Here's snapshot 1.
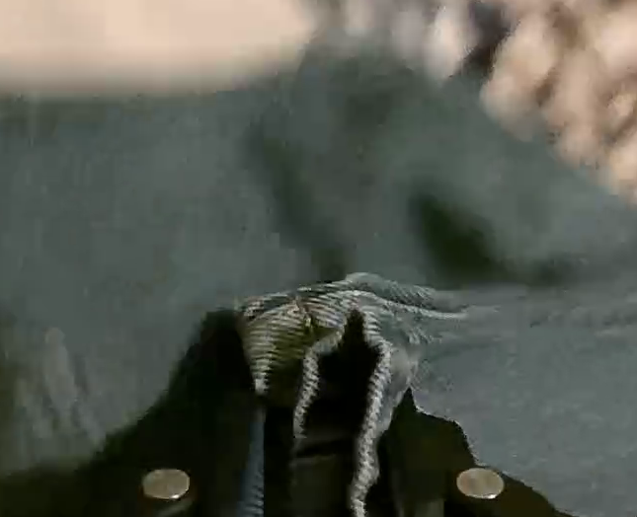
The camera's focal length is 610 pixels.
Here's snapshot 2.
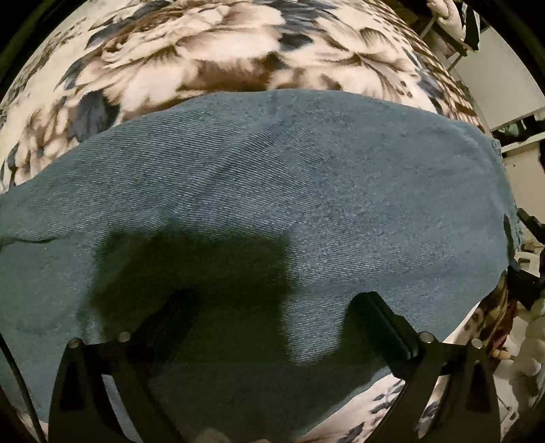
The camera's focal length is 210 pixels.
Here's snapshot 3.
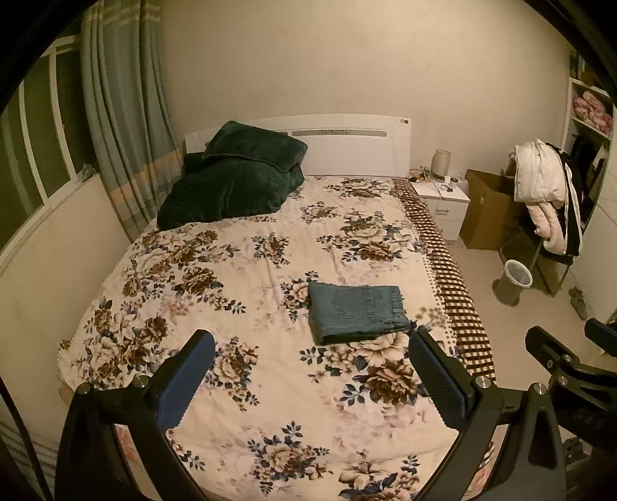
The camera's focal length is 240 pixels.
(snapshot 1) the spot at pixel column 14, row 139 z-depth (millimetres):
120
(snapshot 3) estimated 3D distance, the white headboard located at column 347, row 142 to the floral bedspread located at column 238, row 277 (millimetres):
1321
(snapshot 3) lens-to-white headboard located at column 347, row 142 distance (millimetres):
1638
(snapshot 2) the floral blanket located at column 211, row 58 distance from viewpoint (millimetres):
95
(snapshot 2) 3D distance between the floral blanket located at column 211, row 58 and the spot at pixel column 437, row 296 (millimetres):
216
